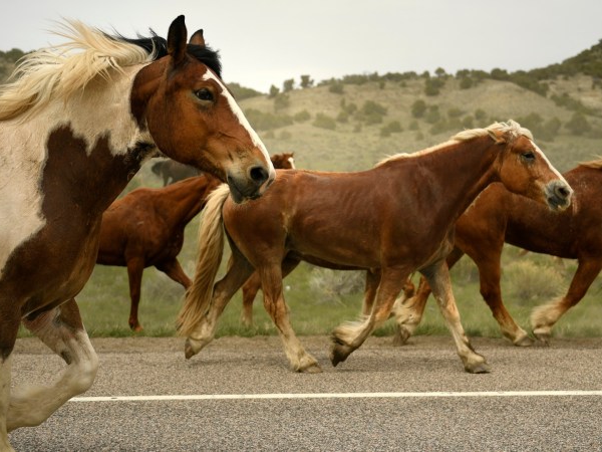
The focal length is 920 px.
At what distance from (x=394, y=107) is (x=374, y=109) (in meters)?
1.90

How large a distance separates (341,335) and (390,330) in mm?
3222

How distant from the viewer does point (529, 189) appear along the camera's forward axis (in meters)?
8.71

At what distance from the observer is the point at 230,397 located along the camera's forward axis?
7048 millimetres

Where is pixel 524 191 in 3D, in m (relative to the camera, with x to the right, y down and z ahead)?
(2.14, -0.33, 8.75)

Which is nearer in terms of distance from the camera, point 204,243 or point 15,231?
point 15,231

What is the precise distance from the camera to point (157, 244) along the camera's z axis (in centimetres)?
1255

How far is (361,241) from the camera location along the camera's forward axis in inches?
347

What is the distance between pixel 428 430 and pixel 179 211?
288 inches

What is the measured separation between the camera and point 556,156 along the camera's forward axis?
38.3 metres

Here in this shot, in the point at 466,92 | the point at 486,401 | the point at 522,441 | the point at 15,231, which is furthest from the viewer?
the point at 466,92

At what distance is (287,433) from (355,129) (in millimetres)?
44620

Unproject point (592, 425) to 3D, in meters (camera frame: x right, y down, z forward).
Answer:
(1.91, 1.31, 5.99)

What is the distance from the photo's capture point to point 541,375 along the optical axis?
7.93 metres

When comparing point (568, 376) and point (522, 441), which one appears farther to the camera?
point (568, 376)

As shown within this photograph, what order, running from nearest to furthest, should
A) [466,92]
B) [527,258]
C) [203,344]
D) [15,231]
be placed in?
1. [15,231]
2. [203,344]
3. [527,258]
4. [466,92]

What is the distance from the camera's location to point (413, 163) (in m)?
8.97

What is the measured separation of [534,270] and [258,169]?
1396 centimetres

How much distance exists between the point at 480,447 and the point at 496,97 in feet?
166

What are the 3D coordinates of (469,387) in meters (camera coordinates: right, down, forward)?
(1.36, 1.30, 7.41)

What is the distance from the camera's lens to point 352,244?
29.1 ft

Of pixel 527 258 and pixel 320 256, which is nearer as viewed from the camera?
pixel 320 256

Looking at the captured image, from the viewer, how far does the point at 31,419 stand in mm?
4756
